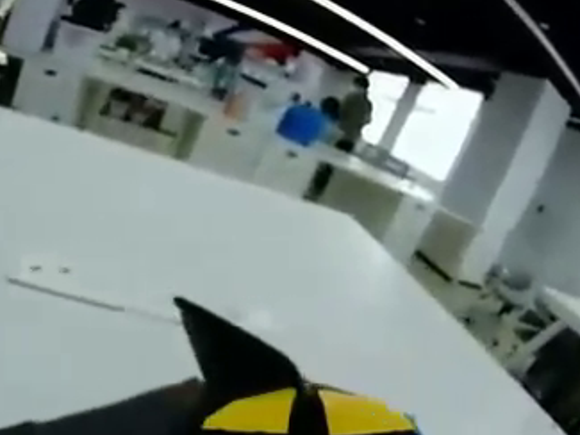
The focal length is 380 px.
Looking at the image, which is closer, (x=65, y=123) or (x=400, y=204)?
(x=65, y=123)

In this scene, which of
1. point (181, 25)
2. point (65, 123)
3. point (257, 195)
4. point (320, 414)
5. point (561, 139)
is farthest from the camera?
point (181, 25)

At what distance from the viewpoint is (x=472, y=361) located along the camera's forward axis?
544 mm

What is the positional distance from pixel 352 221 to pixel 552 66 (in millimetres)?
3967

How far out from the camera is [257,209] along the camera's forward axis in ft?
2.680

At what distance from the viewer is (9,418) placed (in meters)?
0.173

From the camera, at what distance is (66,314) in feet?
0.962

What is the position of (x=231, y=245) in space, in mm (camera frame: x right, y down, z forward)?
(-92, 43, 586)

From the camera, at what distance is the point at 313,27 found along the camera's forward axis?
19.593 feet

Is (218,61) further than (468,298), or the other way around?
(218,61)

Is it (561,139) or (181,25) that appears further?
(181,25)

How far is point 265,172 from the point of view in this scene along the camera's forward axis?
2.393 metres

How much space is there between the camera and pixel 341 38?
601.1 centimetres

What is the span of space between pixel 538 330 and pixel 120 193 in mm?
2515

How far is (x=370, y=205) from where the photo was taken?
3228 mm

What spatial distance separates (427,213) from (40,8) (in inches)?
127.16

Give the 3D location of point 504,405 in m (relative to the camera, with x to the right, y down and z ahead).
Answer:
(0.313, 0.275, 0.442)

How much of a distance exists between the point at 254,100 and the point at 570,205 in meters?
4.059

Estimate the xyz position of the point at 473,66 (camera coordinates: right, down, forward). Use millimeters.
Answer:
(2519, -2120, 4526)

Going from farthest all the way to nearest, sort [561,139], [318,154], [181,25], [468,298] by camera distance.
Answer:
1. [181,25]
2. [561,139]
3. [468,298]
4. [318,154]

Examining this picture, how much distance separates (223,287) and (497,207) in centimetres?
417.5

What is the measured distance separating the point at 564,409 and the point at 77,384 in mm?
2349

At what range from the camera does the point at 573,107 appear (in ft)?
12.393
